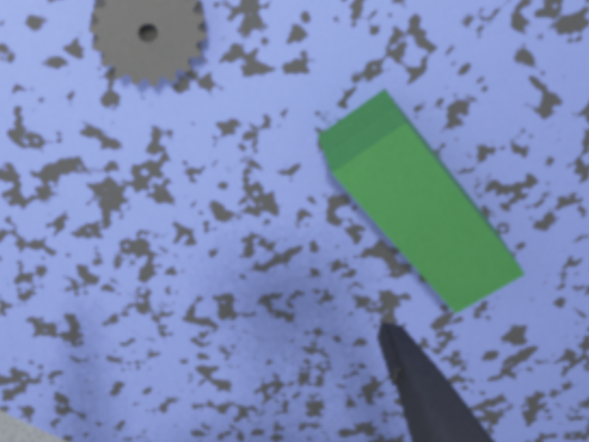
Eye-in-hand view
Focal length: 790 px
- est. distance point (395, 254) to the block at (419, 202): 6 cm.
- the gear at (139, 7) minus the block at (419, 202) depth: -6 cm.
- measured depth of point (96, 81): 33 cm.
